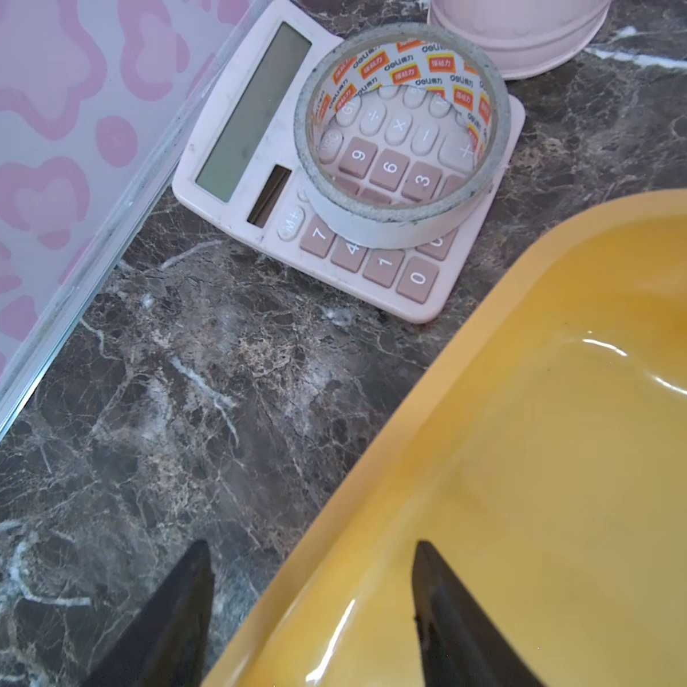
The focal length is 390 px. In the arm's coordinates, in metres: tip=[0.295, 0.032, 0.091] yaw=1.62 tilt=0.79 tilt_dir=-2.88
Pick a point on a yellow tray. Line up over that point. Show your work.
Yellow tray: at (622, 451)
Spot straight below the gripper: (319, 550)
Offset right in the picture ≈ 0.108 m
Offset up in the picture ≈ 0.025 m
Picture right, in the arm's axes = (cos(yaw), sin(yaw)) = (cos(1.62), sin(1.62)) = (-0.049, 0.999)
Picture up, in the arm's axes = (-sin(yaw), cos(yaw)) = (-0.999, -0.049)
Move = offset right · picture right + offset up · picture up = 0.108 · (-0.049, 0.999) + 0.025 · (-0.999, -0.049) = (-0.030, 0.107) m
Target = tip + move = (0.295, 0.032) + (-0.030, 0.107) = (0.265, 0.139) m
Distance to move = √((-0.030)² + 0.107²) = 0.111 m
Lined up already (within 0.02 m)? 0.111 ≥ 0.02, so no
